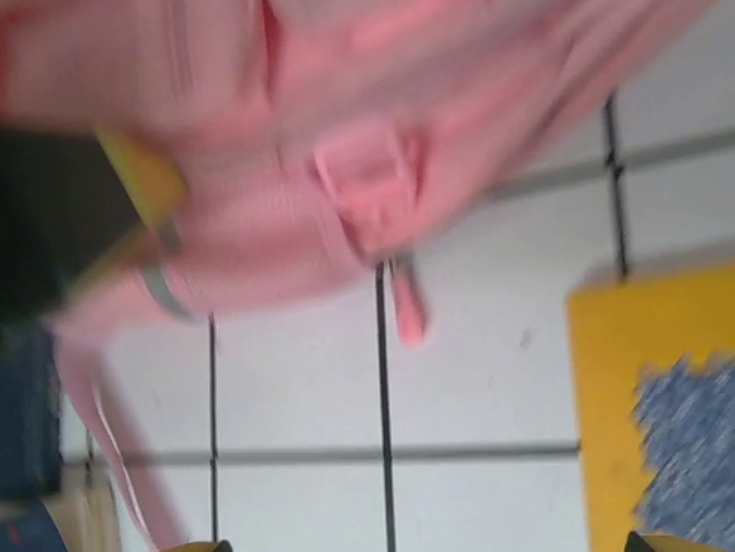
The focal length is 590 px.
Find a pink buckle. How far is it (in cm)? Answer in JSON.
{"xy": [363, 165], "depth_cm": 21.9}
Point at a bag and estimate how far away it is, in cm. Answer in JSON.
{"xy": [333, 120], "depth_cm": 21.9}
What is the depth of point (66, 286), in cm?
18.8
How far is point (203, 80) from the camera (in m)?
0.239
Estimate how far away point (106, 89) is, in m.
0.260
